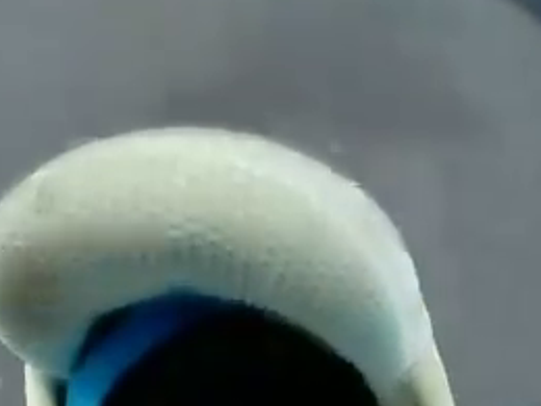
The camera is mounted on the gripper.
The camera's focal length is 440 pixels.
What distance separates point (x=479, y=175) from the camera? 16 cm
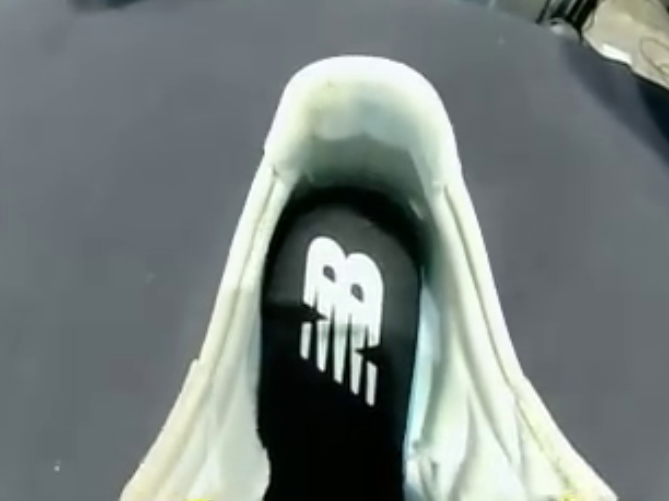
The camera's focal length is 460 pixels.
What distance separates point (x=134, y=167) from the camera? 24 cm
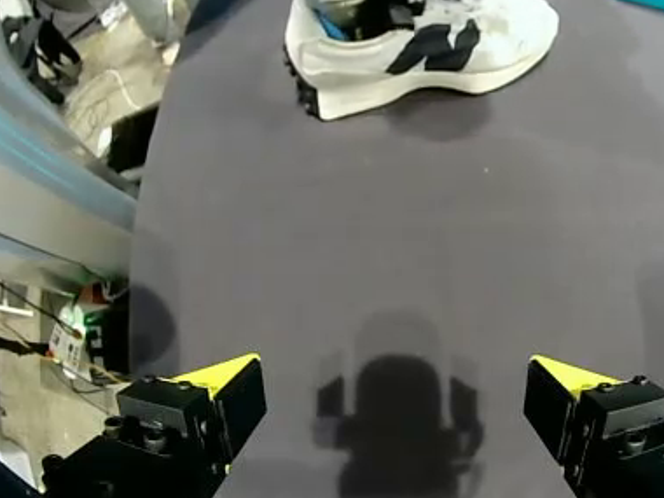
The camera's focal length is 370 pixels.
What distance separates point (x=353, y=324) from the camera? 30 cm
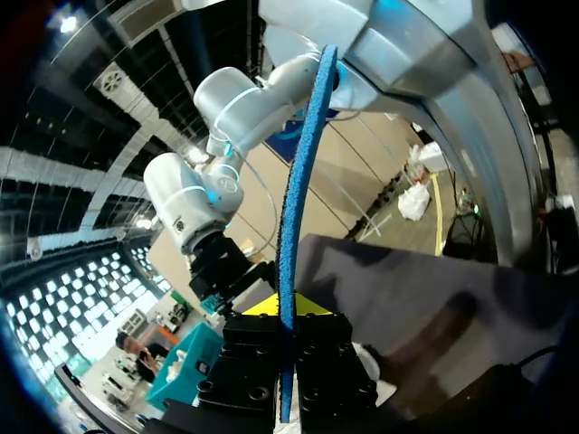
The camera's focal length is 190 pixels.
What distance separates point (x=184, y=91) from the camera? 379 cm
